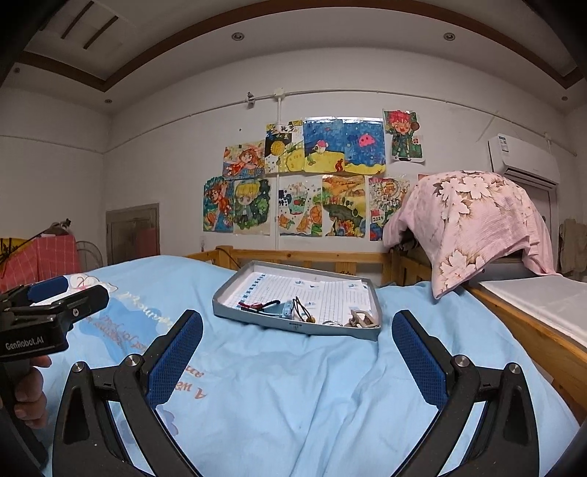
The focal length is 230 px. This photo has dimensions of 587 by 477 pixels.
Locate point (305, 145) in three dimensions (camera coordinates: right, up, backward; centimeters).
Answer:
(5.8, 63.0, -129.2)

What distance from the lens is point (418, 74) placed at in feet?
3.488

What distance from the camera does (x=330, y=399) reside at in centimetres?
23.6

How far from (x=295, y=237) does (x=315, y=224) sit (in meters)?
0.145

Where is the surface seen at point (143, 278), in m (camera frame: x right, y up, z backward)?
(-0.394, -0.079, -0.488)

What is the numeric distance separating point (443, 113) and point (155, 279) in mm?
1755

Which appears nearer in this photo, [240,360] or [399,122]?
[240,360]

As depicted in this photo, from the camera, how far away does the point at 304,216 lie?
4.377 feet

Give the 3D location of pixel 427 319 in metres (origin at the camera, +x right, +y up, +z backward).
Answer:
(0.255, -0.140, -0.370)

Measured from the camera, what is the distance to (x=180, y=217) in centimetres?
153.0

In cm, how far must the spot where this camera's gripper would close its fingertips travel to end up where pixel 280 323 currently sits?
30.4

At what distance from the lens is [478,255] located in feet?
1.333

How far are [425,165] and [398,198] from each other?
0.289 m

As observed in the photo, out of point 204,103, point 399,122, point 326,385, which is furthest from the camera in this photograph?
point 204,103

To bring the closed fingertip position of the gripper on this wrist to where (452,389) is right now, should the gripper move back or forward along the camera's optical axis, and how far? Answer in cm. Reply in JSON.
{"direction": "back", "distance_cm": 7.9}

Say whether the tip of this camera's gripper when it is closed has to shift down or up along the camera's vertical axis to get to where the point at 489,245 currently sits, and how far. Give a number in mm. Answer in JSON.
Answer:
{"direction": "up", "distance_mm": 43}

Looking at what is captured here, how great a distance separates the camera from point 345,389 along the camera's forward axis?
251 mm

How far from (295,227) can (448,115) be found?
4.303ft

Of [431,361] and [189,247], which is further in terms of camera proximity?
[189,247]

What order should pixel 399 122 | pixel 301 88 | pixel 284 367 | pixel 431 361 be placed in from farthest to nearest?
pixel 301 88 > pixel 399 122 > pixel 284 367 > pixel 431 361

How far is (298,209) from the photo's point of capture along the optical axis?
1339 mm

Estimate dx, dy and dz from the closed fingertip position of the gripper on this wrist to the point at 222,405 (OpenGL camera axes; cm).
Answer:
(-8.8, -14.9, -7.9)

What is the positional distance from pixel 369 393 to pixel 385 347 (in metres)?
0.107

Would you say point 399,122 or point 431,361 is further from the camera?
point 399,122

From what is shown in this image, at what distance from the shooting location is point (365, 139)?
1.212 metres

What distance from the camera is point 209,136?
1428 millimetres
